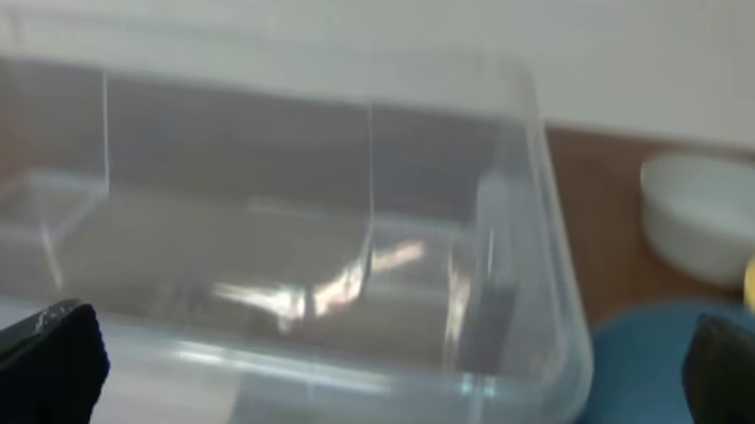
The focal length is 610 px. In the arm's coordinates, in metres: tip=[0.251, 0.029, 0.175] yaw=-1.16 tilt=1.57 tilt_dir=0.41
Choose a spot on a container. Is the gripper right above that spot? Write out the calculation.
Container: at (280, 196)
Spot straight below the gripper: below the picture
Error right in the picture ≈ -0.079 m
Error up in the picture ≈ 0.325 m
Picture right, in the arm's axes = (cos(yaw), sin(yaw)) = (cos(-1.16), sin(-1.16)) = (0.399, -0.917)
Picture up, in the arm's axes = (-sin(yaw), cos(yaw)) = (0.917, 0.399)
Move = error right × picture right + error up × picture up = -0.079 × (0.399, -0.917) + 0.325 × (0.917, 0.399) = (0.267, 0.202) m
New position = tip + move = (0.251, 0.029) + (0.267, 0.202) = (0.518, 0.231) m
Distance to move = √(0.267² + 0.202²) = 0.335 m
Lined up (within 0.02 m)? 0.335 ≥ 0.02, so no
